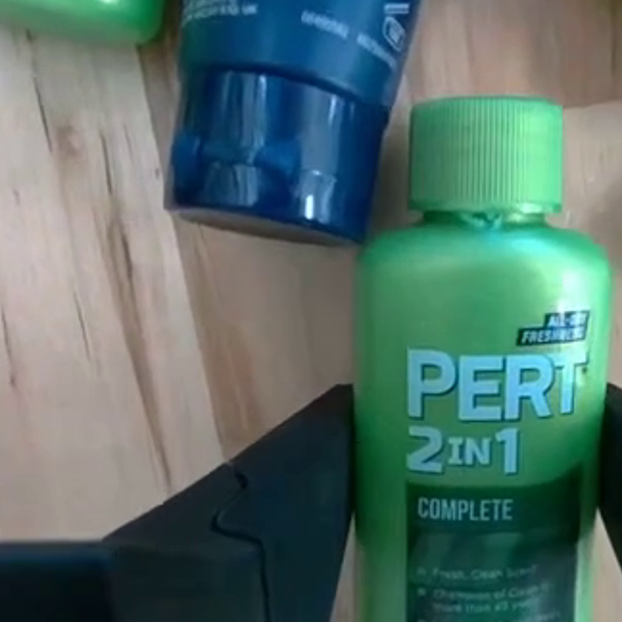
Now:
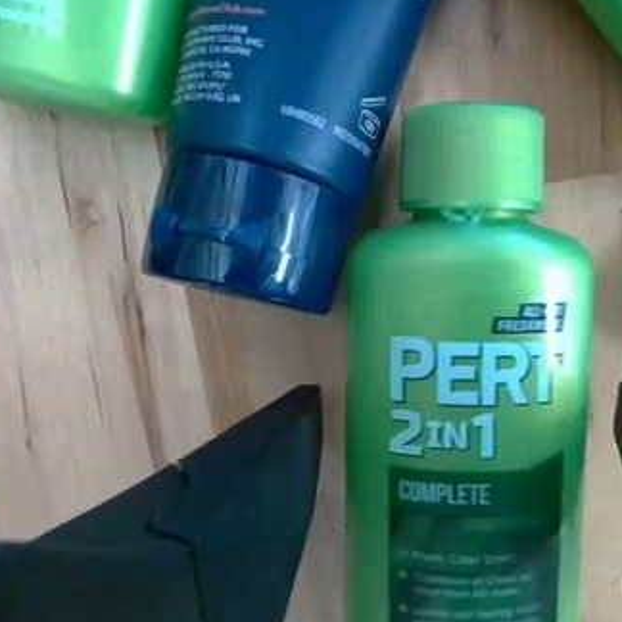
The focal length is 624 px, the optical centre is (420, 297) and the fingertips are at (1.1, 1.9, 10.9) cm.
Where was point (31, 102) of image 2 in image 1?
[6, 15]
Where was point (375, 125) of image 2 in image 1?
[399, 35]
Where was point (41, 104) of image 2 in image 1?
[17, 17]
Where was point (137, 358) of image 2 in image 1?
[124, 293]
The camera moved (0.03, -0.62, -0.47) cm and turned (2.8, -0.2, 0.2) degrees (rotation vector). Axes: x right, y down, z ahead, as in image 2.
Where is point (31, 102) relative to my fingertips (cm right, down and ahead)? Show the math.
In image 1: (6, 15)
Lens distortion: small
Corrected for the turn = (6, 15) rotated by (-2.8, 0.2, -0.2) degrees = (17, 53)
Disparity in y = 53 - 102 = -49 px
Pixels from centre = 53 - 297 = -244 px
Depth = (focal length × move down - pixels from centre × move ahead) / disparity = (624 × (-0.62) - (-244) × (-0.47)) / (-49) = (-386.88 - 114.68) / (-49) = -501.56 / (-49) = 10.2 cm
Right of the camera = (x - centre x) × depth / focal length = (31 - 420) × 10.2 / 624 = -6.4 cm
Down from the camera = (y - centre y) × depth / focal length = (102 - 297) × 10.2 / 624 = -3.2 cm
From the fingertips = (right, down, depth) - fingertips = (-6.4, -3.2, 10.2) - (1.1, 1.9, 10.9) = (-7.5, -5.1, -0.7) cm
Between the fingers? no
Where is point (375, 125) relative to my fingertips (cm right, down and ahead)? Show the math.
In image 1: (399, 35)
Lens distortion: small
Corrected for the turn = (399, 35) rotated by (-2.8, 0.2, -0.2) degrees = (401, 70)
Disparity in y = 70 - 125 = -55 px
Pixels from centre = 70 - 297 = -227 px
Depth = (focal length × move down - pixels from centre × move ahead) / disparity = (624 × (-0.62) - (-227) × (-0.47)) / (-55) = (-386.88 - 106.69) / (-55) = -493.57 / (-55) = 9.0 cm
Right of the camera = (x - centre x) × depth / focal length = (375 - 420) × 9.0 / 624 = -0.6 cm
Down from the camera = (y - centre y) × depth / focal length = (125 - 297) × 9.0 / 624 = -2.5 cm
From the fingertips = (right, down, depth) - fingertips = (-0.6, -2.5, 9.0) - (1.1, 1.9, 10.9) = (-1.7, -4.4, -1.9) cm
Between the fingers? no
